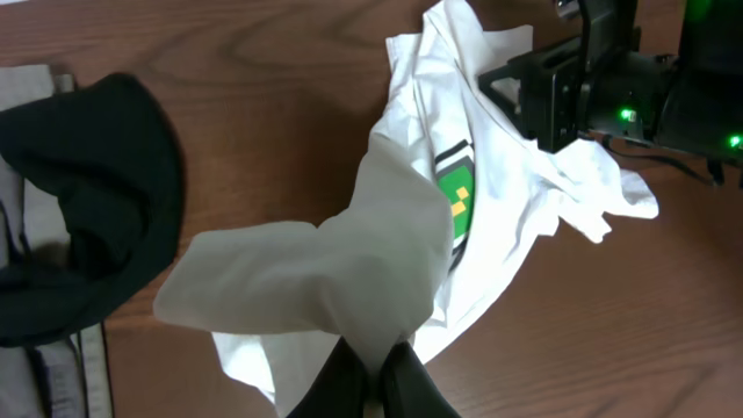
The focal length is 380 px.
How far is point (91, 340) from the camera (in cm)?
31.9
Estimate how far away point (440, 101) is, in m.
0.356
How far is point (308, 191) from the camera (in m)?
0.368
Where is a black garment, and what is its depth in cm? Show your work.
Position in the image: (86, 139)
Opposite edges: (91, 87), (91, 324)
Span in pixels = 324 - 87 = 237 px
Real span ~ 21.5 cm
Depth = focal length * real span / span in pixels = 380 * 21.5 / 237 = 34.5 cm
